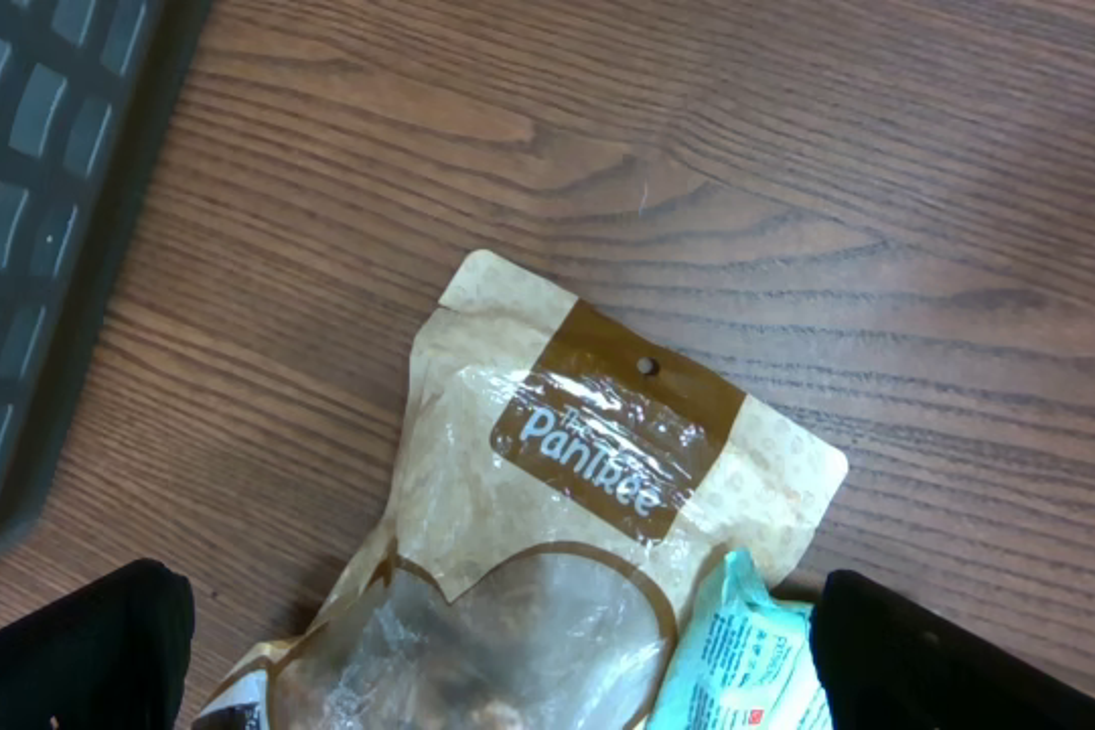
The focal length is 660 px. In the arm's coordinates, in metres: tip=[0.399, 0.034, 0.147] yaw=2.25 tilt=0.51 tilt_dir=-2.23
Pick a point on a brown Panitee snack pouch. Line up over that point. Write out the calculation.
Brown Panitee snack pouch: pixel (595, 469)
Going straight down, the gripper lands at: (541, 482)
Error right in the picture: about 0.019 m
Error up in the picture: about 0.004 m
Picture right, in the arm's axes = (cos(yaw), sin(yaw)) = (cos(2.25), sin(2.25)) = (-0.628, 0.778)
Picture up, in the arm's axes = (-sin(yaw), cos(yaw)) = (-0.778, -0.628)
Move = error right * picture right + error up * picture up = 0.019 * (-0.628, 0.778) + 0.004 * (-0.778, -0.628) = (-0.015, 0.012) m
Target = tip + move = (0.399, 0.034) + (-0.015, 0.012) = (0.384, 0.046) m
Length of the move = sqrt((-0.015)^2 + 0.012^2) = 0.019 m
Already lined up (within 0.02 m)? 0.019 < 0.02, so yes
